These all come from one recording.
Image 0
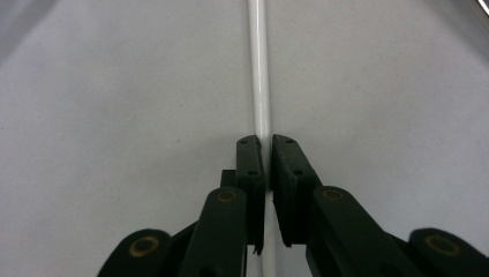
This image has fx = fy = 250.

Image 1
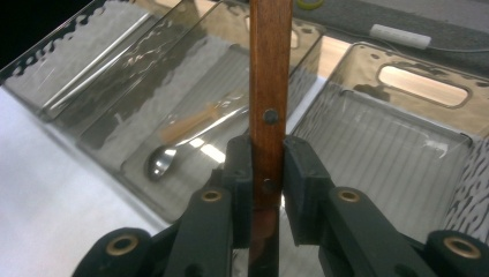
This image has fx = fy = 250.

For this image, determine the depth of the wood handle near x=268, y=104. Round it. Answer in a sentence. The range from the camera to the wood handle near x=268, y=104 is 8 centimetres.
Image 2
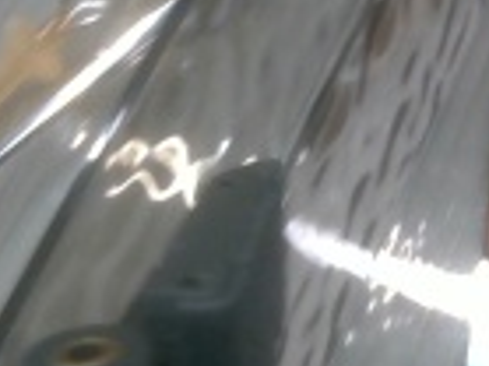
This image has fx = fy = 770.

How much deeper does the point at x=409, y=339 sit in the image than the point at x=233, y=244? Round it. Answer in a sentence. The offset in depth of the point at x=409, y=339 relative to the point at x=233, y=244 is 11 centimetres.
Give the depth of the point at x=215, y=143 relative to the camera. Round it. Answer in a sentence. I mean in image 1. The range from the camera to the point at x=215, y=143 is 32 centimetres.
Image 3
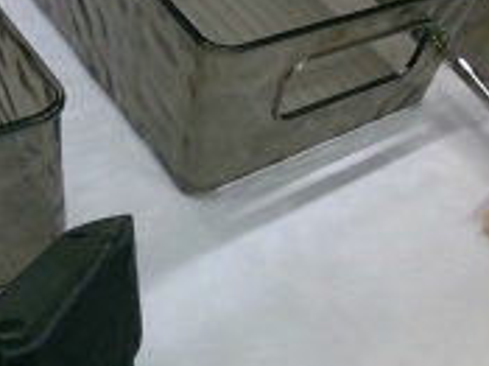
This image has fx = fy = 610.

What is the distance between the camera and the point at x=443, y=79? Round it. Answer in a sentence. In camera coordinates, the point at x=443, y=79 has a depth of 34 centimetres.
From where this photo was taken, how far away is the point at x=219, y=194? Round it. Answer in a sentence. The point at x=219, y=194 is at a depth of 26 centimetres.
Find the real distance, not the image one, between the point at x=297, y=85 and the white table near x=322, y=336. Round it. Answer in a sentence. The direct distance between the point at x=297, y=85 and the white table near x=322, y=336 works out to 13 centimetres.
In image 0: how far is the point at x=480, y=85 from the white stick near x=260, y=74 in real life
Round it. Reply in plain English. Straight-line distance, the white stick near x=260, y=74 to the point at x=480, y=85: 10 centimetres.
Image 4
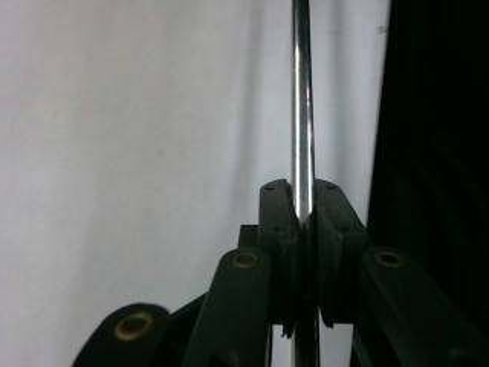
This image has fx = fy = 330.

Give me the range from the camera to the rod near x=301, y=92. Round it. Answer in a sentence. Along the camera's viewing axis, the rod near x=301, y=92 is 13 centimetres out.
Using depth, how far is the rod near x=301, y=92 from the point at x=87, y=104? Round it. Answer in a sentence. The distance separating the rod near x=301, y=92 and the point at x=87, y=104 is roughly 10 centimetres.
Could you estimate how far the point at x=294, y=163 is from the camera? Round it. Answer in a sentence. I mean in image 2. The depth of the point at x=294, y=163 is 14 centimetres.
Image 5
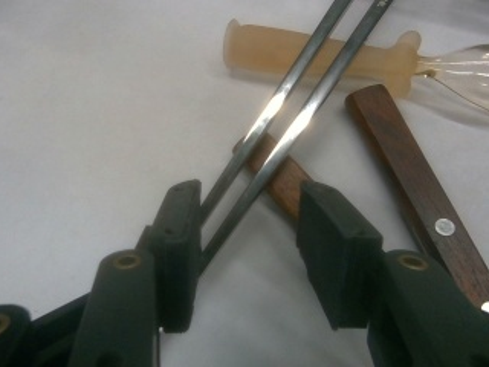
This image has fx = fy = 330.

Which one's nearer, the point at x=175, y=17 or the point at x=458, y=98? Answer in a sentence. Between the point at x=175, y=17 and the point at x=458, y=98, the one closer to the camera is the point at x=458, y=98.
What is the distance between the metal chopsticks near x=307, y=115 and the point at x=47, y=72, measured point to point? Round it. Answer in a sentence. Between the metal chopsticks near x=307, y=115 and the point at x=47, y=72, the distance is 14 centimetres.
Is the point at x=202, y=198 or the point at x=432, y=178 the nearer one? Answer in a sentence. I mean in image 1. Weighing the point at x=202, y=198 against the point at x=432, y=178 for camera distance, the nearer is the point at x=202, y=198.
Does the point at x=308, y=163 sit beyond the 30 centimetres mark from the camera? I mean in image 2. No.
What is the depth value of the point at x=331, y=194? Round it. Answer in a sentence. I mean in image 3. Along the camera's viewing axis, the point at x=331, y=194 is 27 centimetres out.
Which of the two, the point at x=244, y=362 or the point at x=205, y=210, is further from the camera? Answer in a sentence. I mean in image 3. Depth comparison of the point at x=244, y=362 and the point at x=205, y=210: the farther is the point at x=205, y=210.
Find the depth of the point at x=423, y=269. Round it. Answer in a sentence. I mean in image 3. The depth of the point at x=423, y=269 is 25 centimetres.
